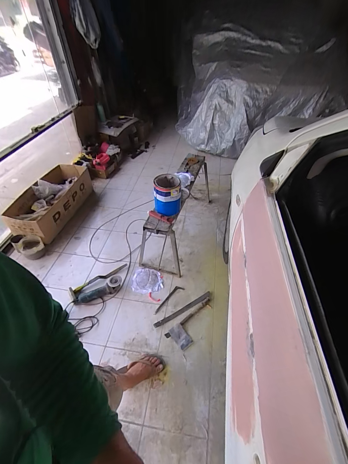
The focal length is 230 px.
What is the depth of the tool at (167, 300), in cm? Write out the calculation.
Edges: (154, 314), (184, 287)
Real size across the view ≈ 26.5 cm
Apparent size = √((184 - 154)² + (314 - 287)²) = 40 px
Distance = focal length × real size / apparent size = 230 × 26.5 / 40 = 152.4 cm
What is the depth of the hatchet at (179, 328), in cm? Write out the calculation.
Edges: (166, 338), (210, 297)
Real size across the view ≈ 36.1 cm
Apparent size = √((210 - 166)² + (338 - 297)²) = 60 px
Distance = focal length × real size / apparent size = 230 × 36.1 / 60 = 138.4 cm
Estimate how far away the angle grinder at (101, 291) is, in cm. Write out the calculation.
Edges: (75, 302), (122, 280)
Real size across the view ≈ 34.6 cm
Apparent size = √((122 - 75)² + (302 - 280)²) = 52 px
Distance = focal length × real size / apparent size = 230 × 34.6 / 52 = 153.0 cm
